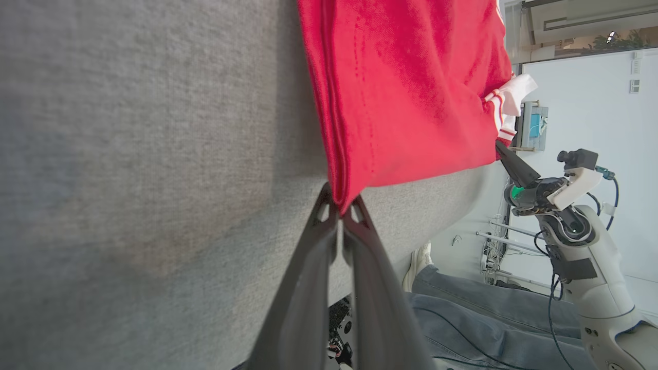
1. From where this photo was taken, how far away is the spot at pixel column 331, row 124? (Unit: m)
0.096 meters
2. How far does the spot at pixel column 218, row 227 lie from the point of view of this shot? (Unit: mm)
82 millimeters
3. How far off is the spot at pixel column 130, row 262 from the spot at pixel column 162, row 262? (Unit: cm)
0.8 centimeters
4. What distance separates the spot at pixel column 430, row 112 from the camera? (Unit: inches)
5.9 inches
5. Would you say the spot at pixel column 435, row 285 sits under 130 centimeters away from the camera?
yes
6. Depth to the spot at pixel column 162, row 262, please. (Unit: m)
0.072 meters
